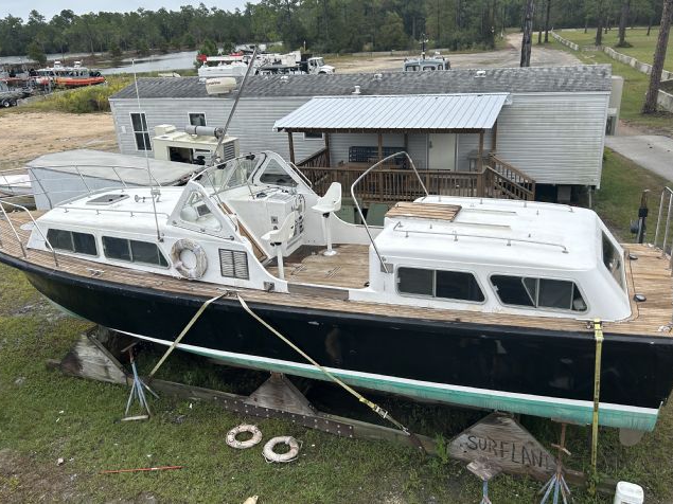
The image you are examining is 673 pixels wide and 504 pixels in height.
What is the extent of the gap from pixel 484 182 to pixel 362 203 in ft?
10.2

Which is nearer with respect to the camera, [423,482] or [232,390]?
[423,482]

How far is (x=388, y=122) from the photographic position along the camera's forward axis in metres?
13.6

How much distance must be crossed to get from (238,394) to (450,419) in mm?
3154

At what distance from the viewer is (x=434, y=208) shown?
7.69m

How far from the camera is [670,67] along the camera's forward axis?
144 feet

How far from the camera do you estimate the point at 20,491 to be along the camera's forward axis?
6.55 meters

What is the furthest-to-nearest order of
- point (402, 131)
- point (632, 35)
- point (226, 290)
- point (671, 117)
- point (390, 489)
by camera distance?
point (632, 35) → point (671, 117) → point (402, 131) → point (226, 290) → point (390, 489)

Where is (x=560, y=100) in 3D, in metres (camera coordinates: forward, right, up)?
(14.49, 5.85, 3.98)

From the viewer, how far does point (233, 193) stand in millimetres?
8972

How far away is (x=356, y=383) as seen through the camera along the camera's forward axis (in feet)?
23.6

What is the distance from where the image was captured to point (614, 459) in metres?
6.65

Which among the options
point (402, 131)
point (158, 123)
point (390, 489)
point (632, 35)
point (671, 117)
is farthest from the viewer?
point (632, 35)

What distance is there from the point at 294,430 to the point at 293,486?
1022 mm

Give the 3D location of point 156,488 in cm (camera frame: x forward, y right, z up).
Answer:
(648, -211, -278)

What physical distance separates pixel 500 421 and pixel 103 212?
660 centimetres

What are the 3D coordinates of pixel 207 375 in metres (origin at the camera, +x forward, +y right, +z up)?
(8.69, -2.03, -1.94)

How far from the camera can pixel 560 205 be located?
25.8 feet

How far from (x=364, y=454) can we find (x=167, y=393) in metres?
3.12

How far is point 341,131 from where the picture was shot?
44.9ft

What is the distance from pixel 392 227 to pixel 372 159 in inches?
352

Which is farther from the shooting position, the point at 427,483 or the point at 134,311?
the point at 134,311

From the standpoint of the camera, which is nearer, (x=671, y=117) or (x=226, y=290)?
(x=226, y=290)
